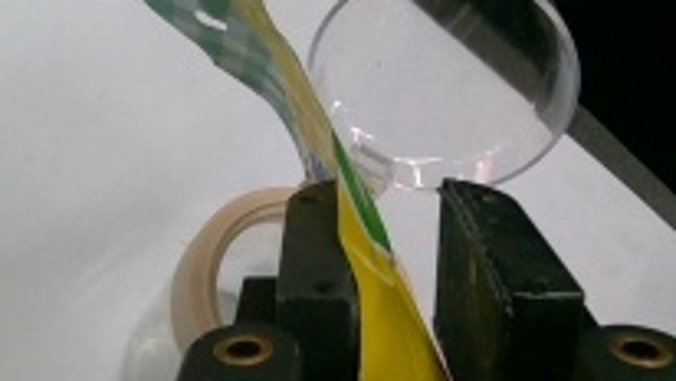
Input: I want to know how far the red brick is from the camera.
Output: not in the image
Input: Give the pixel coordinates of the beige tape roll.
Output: [211, 267]
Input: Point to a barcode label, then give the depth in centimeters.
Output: not found
